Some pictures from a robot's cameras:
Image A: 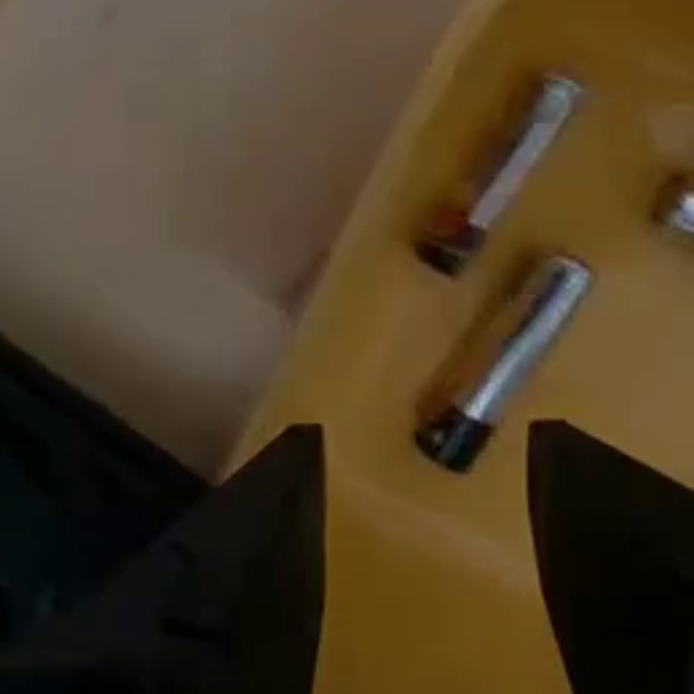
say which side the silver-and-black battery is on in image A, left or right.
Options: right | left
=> right
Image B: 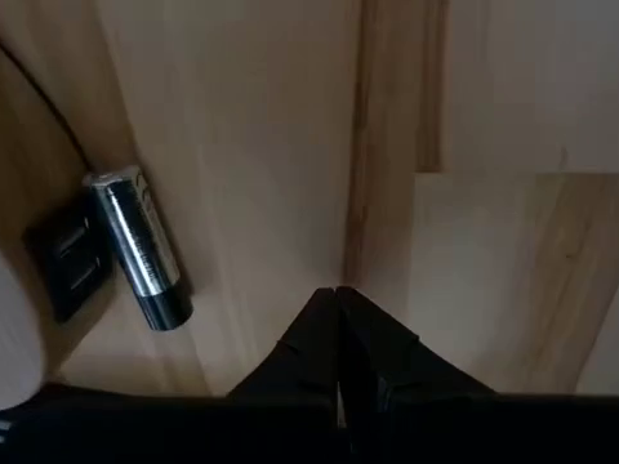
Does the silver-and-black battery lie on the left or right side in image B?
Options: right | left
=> left
